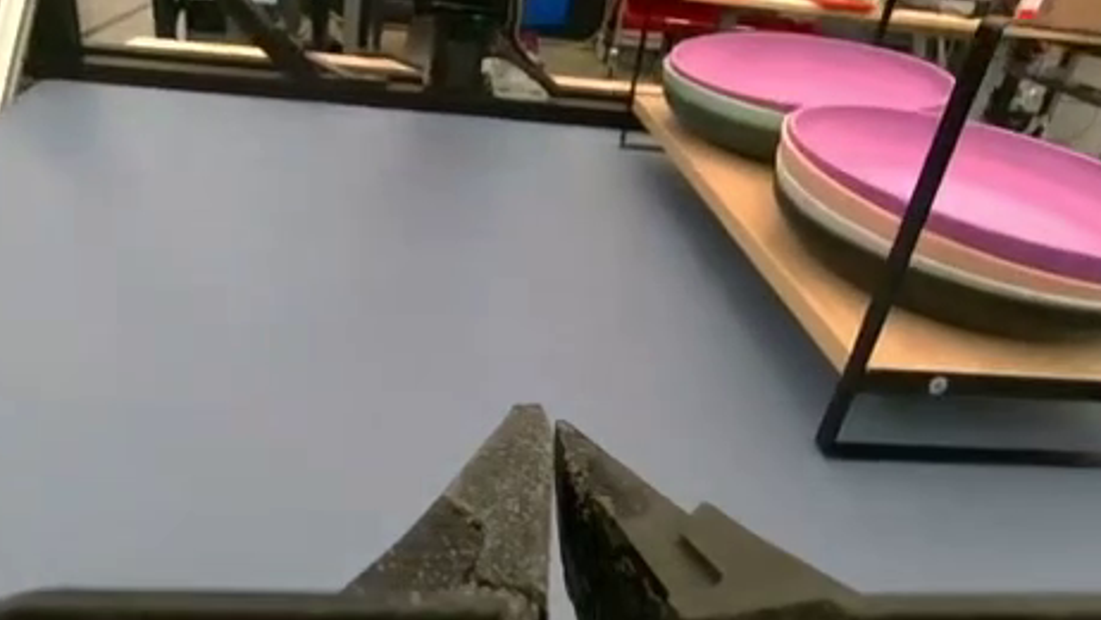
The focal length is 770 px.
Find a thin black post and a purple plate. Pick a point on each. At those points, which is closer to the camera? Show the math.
Thin black post: at (987, 36), depth ≈ 24.6 cm
Purple plate: at (1040, 203), depth ≈ 40.6 cm
Compare the depths: 24.6 < 40.6
Closer to the camera: thin black post
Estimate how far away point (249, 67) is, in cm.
69.7
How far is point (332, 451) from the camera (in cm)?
30.7
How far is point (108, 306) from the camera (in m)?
0.378
